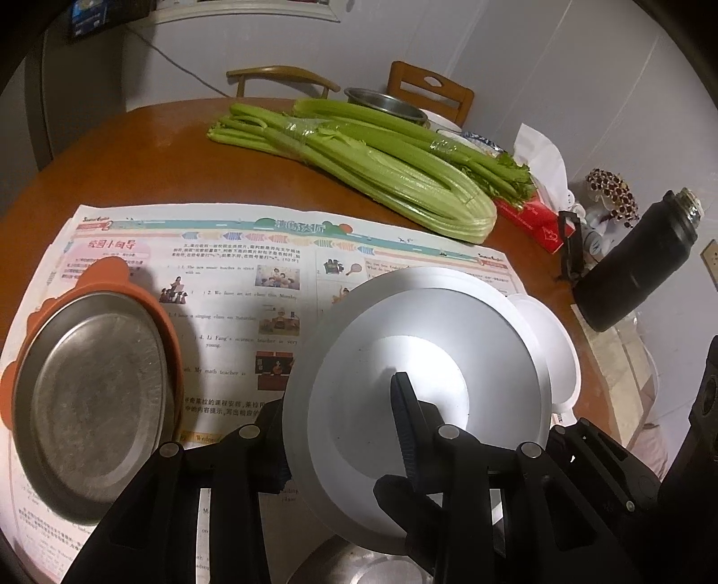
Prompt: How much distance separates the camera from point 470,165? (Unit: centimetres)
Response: 31.5

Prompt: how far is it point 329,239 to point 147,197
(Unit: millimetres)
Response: 210

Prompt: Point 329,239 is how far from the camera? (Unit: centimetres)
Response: 24.9

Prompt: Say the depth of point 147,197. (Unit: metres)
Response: 0.219

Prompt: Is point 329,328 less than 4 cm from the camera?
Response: no

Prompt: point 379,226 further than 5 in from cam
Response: yes

